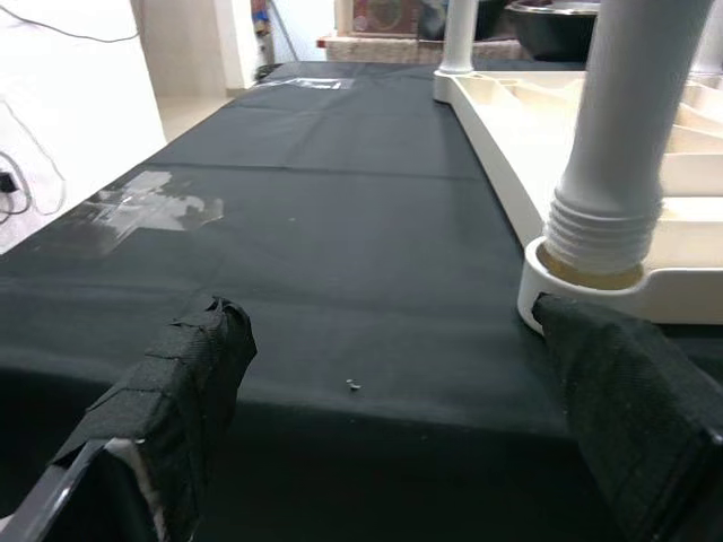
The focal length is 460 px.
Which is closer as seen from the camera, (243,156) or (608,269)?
(608,269)

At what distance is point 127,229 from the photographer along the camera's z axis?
13.36 inches

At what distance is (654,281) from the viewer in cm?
20.7

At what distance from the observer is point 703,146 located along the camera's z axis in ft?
1.275

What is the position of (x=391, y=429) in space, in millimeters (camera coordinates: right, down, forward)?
(12, 66, 195)

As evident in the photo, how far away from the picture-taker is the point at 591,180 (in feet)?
0.628

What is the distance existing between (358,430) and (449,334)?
71 mm

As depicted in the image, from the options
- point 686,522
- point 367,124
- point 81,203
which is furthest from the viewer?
point 367,124

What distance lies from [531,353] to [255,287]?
16.0 cm

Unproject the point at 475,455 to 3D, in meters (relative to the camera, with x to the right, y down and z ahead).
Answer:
(0.046, 0.076, 0.192)

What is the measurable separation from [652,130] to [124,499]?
0.668ft

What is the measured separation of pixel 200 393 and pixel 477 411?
5.77 inches

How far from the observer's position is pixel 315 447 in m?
0.204

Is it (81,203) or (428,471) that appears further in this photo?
(81,203)

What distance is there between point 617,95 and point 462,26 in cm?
47.2

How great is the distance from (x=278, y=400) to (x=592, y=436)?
0.147 meters

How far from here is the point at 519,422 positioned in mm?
190

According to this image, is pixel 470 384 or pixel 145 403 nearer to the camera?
pixel 145 403

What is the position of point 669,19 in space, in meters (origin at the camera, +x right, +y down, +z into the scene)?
(0.108, -0.090, 0.161)

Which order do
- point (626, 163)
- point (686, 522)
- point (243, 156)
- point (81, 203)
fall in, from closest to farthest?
point (686, 522), point (626, 163), point (81, 203), point (243, 156)

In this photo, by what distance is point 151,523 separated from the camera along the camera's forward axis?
65 mm

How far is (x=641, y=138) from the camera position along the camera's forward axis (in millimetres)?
178

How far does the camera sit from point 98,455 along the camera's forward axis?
57 mm
